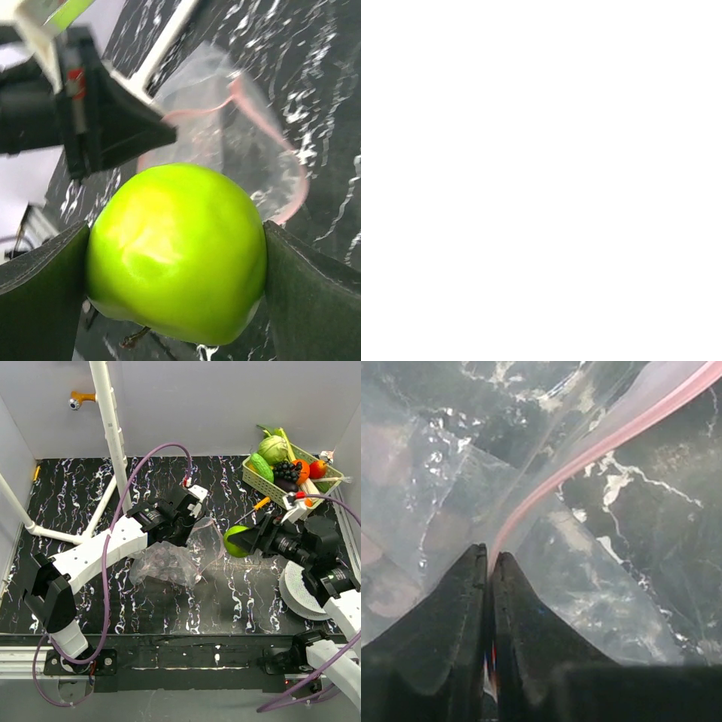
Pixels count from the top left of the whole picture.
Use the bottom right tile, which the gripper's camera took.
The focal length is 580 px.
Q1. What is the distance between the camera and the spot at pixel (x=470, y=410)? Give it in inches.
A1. 11.0 in

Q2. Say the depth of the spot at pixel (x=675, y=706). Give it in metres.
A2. 0.033 m

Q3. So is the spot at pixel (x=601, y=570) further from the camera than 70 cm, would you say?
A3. no

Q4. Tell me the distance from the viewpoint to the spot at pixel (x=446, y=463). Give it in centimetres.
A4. 28.6 cm

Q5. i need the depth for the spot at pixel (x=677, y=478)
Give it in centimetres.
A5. 29.8 cm

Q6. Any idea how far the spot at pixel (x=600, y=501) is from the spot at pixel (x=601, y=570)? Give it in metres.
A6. 0.038 m

